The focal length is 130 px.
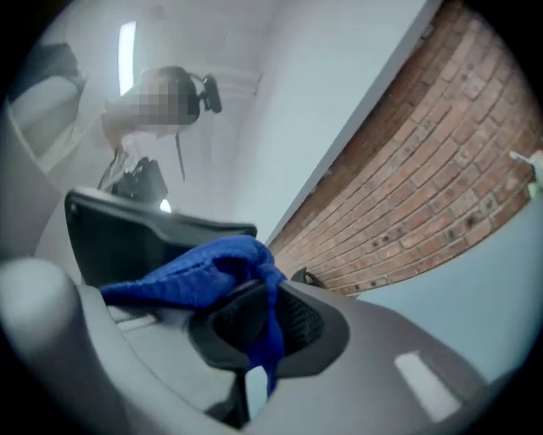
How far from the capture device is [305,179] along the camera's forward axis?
2.355ft

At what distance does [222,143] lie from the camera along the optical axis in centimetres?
169.6

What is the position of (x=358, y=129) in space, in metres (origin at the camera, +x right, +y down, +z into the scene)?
(0.427, -0.435, 0.494)

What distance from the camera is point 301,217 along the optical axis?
1.004m

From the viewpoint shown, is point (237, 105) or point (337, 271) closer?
point (337, 271)

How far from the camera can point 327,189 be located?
0.749m

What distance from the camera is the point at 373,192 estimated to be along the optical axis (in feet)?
1.636

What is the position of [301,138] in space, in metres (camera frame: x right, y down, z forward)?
(0.171, -0.458, 0.676)

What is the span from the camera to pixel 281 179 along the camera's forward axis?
93.7cm

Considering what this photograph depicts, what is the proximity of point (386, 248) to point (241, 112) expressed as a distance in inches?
78.25

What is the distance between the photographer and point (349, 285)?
0.647 m

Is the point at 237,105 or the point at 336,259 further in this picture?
the point at 237,105

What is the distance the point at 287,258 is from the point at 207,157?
1.904 m

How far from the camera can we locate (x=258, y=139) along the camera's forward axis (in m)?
1.204

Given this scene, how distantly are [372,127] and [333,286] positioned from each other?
3.084 feet

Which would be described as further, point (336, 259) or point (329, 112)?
point (336, 259)

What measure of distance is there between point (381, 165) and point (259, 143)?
110.3 centimetres

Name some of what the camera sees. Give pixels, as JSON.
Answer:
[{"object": "cloth", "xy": [195, 270]}]
